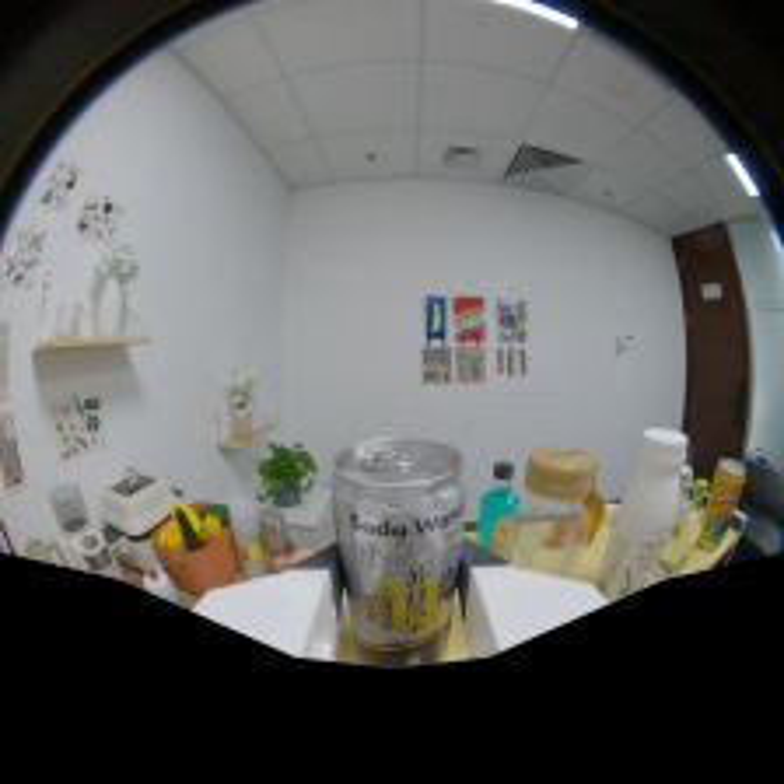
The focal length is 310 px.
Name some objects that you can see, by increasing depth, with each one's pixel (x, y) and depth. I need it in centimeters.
- clear jar: [551, 519]; 13.3 cm
- teal bottle: [495, 523]; 24.3 cm
- brown basket: [215, 565]; 50.9 cm
- white bottle: [243, 512]; 58.1 cm
- green potted plant: [288, 474]; 127.8 cm

